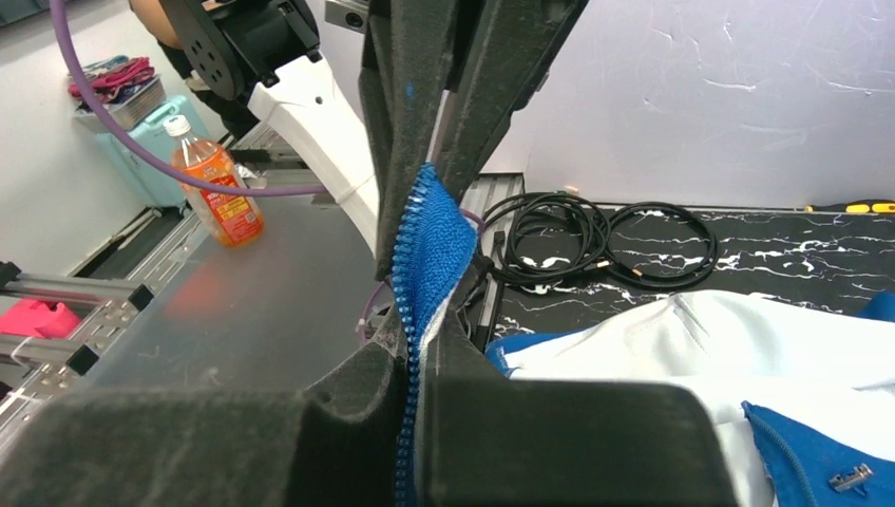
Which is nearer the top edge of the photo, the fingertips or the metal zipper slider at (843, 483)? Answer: The fingertips.
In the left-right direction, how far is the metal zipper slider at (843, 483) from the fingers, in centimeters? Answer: Right: 25.8 cm.
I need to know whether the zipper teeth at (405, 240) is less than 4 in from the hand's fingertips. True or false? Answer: True.
